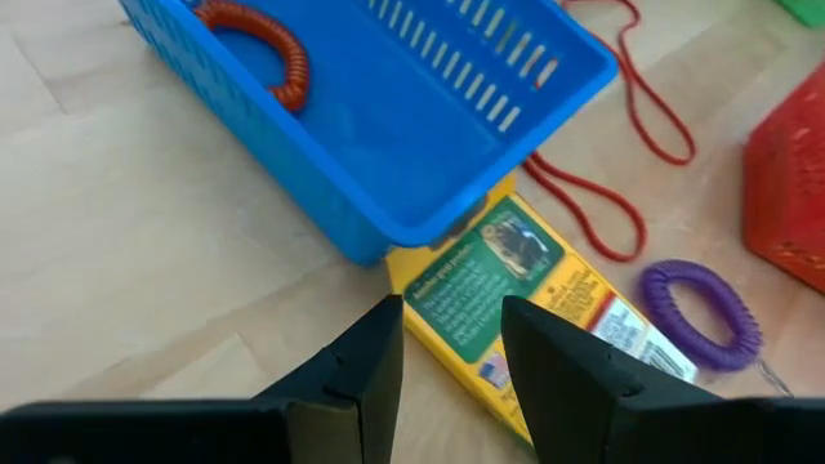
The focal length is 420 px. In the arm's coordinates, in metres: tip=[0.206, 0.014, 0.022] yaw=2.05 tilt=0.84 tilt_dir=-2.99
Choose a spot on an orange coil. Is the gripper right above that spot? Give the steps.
Orange coil: pixel (264, 48)
Going straight down, the gripper lands at: (421, 328)
Error right in the image ~ -0.064 m
Error up in the image ~ 0.114 m
Image right, in the arm's axes = (cos(yaw), sin(yaw)) = (cos(2.05), sin(2.05)) = (-0.461, 0.887)
Image up, in the arm's axes = (-sin(yaw), cos(yaw)) = (-0.887, -0.461)
Move = error right * image right + error up * image up = -0.064 * (-0.461, 0.887) + 0.114 * (-0.887, -0.461) = (-0.072, -0.109) m
Goal = tip + move = (0.206, 0.014) + (-0.072, -0.109) = (0.134, -0.095) m
Distance to move = sqrt((-0.072)**2 + (-0.109)**2) = 0.131 m
Lined up (within 0.02 m)? 0.131 >= 0.02, so no
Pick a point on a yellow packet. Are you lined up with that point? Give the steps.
Yellow packet: pixel (467, 286)
Going straight down, the gripper lands at: (421, 328)
Error right in the image ~ 0.016 m
Error up in the image ~ 0.015 m
Image right, in the arm's axes = (cos(yaw), sin(yaw)) = (cos(2.05), sin(2.05)) = (-0.461, 0.887)
Image up, in the arm's axes = (-sin(yaw), cos(yaw)) = (-0.887, -0.461)
Move = error right * image right + error up * image up = 0.016 * (-0.461, 0.887) + 0.015 * (-0.887, -0.461) = (-0.021, 0.007) m
Goal = tip + move = (0.206, 0.014) + (-0.021, 0.007) = (0.185, 0.021) m
Distance to move = sqrt((-0.021)**2 + 0.007**2) = 0.022 m
Lined up (within 0.02 m)? 0.022 >= 0.02, so no
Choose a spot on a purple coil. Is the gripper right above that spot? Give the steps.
Purple coil: pixel (703, 307)
Going straight down, the gripper lands at: (421, 328)
Error right in the image ~ 0.134 m
Error up in the image ~ 0.019 m
Image right, in the arm's axes = (cos(yaw), sin(yaw)) = (cos(2.05), sin(2.05)) = (-0.461, 0.887)
Image up, in the arm's axes = (-sin(yaw), cos(yaw)) = (-0.887, -0.461)
Move = error right * image right + error up * image up = 0.134 * (-0.461, 0.887) + 0.019 * (-0.887, -0.461) = (-0.079, 0.110) m
Goal = tip + move = (0.206, 0.014) + (-0.079, 0.110) = (0.127, 0.124) m
Distance to move = sqrt((-0.079)**2 + 0.110**2) = 0.135 m
Lined up (within 0.02 m)? 0.135 >= 0.02, so no
